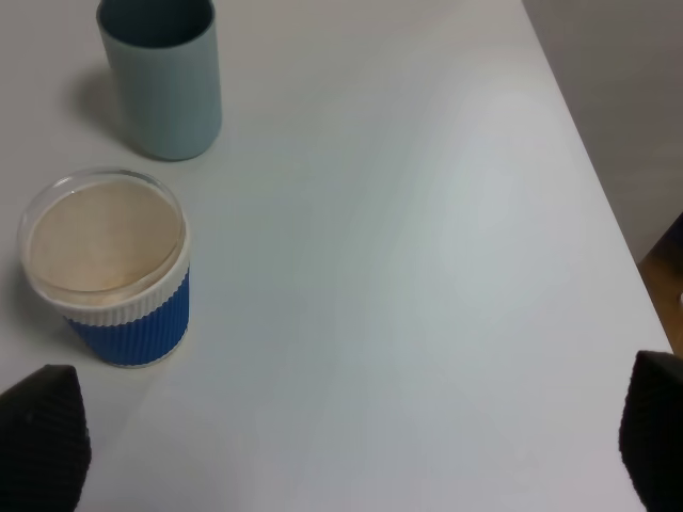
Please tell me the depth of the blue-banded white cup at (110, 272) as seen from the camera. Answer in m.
0.335

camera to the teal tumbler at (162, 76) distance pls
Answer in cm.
38.1

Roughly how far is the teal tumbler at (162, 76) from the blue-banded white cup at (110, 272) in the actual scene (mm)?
123

